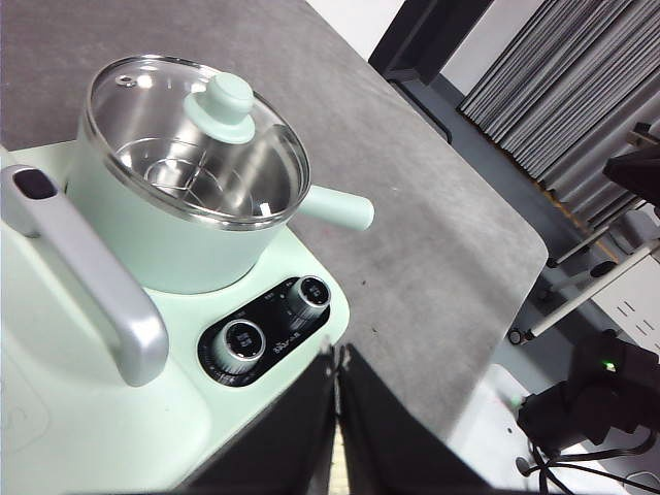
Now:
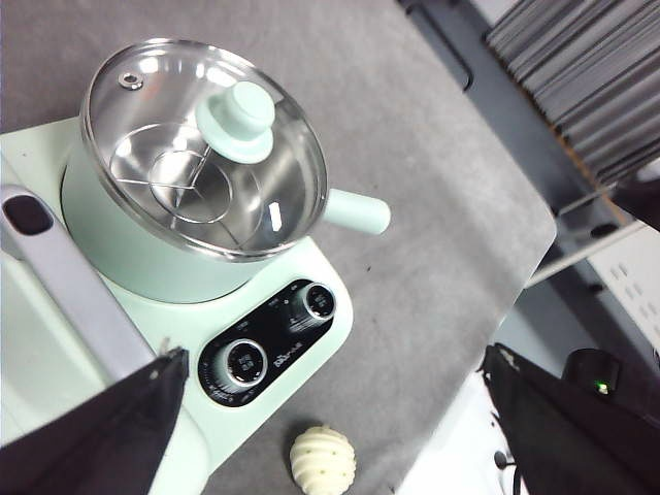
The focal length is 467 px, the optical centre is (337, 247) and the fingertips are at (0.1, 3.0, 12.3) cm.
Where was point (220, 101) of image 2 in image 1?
[204, 92]
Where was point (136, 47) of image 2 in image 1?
[132, 60]
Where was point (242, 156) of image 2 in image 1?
[228, 137]
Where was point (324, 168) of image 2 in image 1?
[306, 162]
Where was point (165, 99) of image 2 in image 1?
[158, 116]
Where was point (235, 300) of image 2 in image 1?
[233, 293]
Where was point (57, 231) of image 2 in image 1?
[61, 199]
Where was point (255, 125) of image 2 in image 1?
[236, 105]
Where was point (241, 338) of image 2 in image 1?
[239, 319]
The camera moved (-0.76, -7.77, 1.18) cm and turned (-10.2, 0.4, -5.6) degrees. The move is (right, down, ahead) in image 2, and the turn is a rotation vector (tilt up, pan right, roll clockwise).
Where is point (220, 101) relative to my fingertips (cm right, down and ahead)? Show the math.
Match in image 1: (204, 92)
Lens distortion: small
Corrected for the turn = (204, 92) rotated by (10.2, -0.4, 5.6) degrees = (211, -22)
Disparity in y = -22 - 101 = -123 px
Pixels from centre = -22 - 247 = -269 px
Depth = (focal length * move down - pixels from centre * move ahead) / disparity = (467 * (-7.77) - (-269) * 1.18) / (-123) = (-3628.59 - (-317.42)) / (-123) = -3311.17 / (-123) = 26.9 cm
Right of the camera = (x - centre x) * depth / focal length = (220 - 337) * 26.9 / 467 = -6.7 cm
Down from the camera = (y - centre y) * depth / focal length = (101 - 247) * 26.9 / 467 = -8.4 cm
From the fingertips = (right, down, depth) - fingertips = (-6.7, -8.4, 26.9) - (0.1, 3.0, 12.3) = (-6.8, -11.4, 14.6) cm
Between the fingers? no
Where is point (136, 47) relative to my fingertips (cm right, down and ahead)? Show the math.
Match in image 1: (132, 60)
Lens distortion: small
Corrected for the turn = (132, 60) rotated by (10.2, -0.4, 5.6) degrees = (133, -68)
Disparity in y = -68 - 47 = -115 px
Pixels from centre = -68 - 247 = -315 px
Depth = (focal length * move down - pixels from centre * move ahead) / disparity = (467 * (-7.77) - (-315) * 1.18) / (-115) = (-3628.59 - (-371.7)) / (-115) = -3256.89 / (-115) = 28.3 cm
Right of the camera = (x - centre x) * depth / focal length = (136 - 337) * 28.3 / 467 = -12.2 cm
Down from the camera = (y - centre y) * depth / focal length = (47 - 247) * 28.3 / 467 = -12.1 cm
From the fingertips = (right, down, depth) - fingertips = (-12.2, -12.1, 28.3) - (0.1, 3.0, 12.3) = (-12.3, -15.1, 16.0) cm
Between the fingers? no
